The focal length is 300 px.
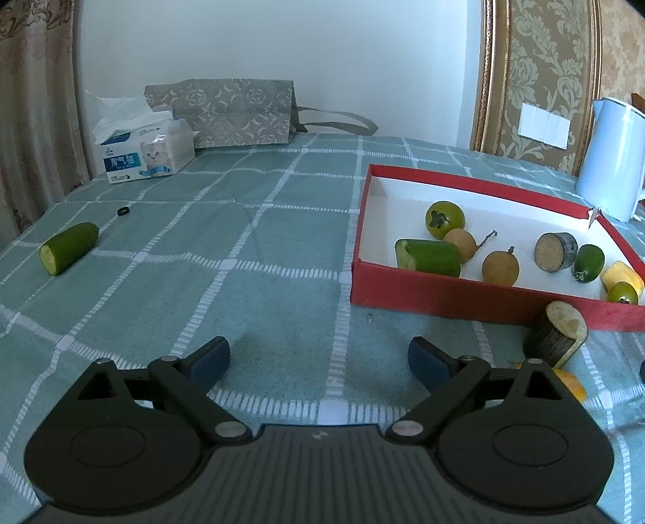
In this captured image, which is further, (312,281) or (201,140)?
(201,140)

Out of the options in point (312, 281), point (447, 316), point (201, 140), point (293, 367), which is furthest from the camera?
point (201, 140)

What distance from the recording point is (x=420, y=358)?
12.4cm

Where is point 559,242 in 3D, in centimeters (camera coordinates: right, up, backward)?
(20.6, 2.3, -19.9)

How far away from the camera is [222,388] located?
138 millimetres

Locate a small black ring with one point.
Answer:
(124, 211)

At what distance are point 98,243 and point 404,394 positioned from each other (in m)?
0.308

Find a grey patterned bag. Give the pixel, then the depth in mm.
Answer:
(225,111), 461 mm

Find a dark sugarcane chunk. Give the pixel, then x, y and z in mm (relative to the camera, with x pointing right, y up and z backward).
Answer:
(555, 252), at (205, 14, -203)

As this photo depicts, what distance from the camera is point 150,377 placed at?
0.083 m

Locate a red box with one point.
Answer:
(475, 301)

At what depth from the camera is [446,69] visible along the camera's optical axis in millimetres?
610

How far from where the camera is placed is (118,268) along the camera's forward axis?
21.7 centimetres

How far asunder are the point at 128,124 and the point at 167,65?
509 mm

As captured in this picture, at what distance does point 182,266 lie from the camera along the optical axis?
0.724ft

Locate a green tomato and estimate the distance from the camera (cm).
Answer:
(444,214), 23.0 cm

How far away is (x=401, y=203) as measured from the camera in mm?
310

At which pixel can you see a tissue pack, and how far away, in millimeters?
[144,149], 362 millimeters

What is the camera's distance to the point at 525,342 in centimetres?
15.8

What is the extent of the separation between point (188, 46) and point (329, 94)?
1.454ft

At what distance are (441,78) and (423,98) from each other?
7.9 centimetres

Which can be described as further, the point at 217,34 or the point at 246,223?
the point at 217,34

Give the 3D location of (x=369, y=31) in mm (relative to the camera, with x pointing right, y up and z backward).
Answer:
(125, 599, -581)
